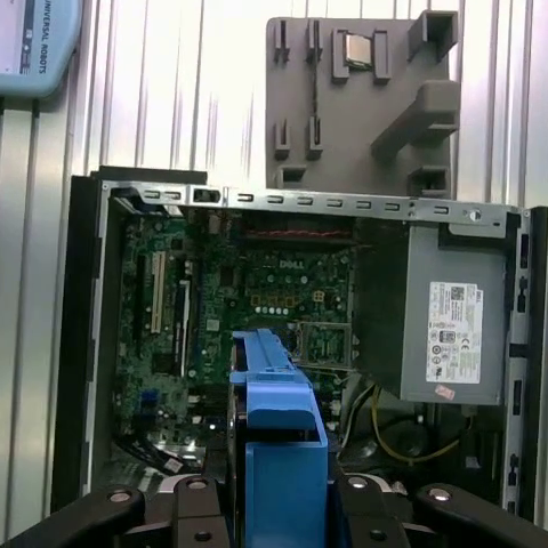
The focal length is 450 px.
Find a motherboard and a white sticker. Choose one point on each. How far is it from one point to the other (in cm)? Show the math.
Motherboard: pixel (208, 276), depth ~ 48.9 cm
White sticker: pixel (456, 303), depth ~ 35.1 cm
Gap in the image plane ~ 20.4 cm
Depth gap = 48.9 - 35.1 = 13.8 cm
Total distance = sqrt(gap in the image plane**2 + depth gap**2) = sqrt(20.4**2 + 13.8**2) = 24.6 cm
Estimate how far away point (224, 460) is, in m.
0.135
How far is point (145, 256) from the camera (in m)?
0.480
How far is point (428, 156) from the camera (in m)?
0.505
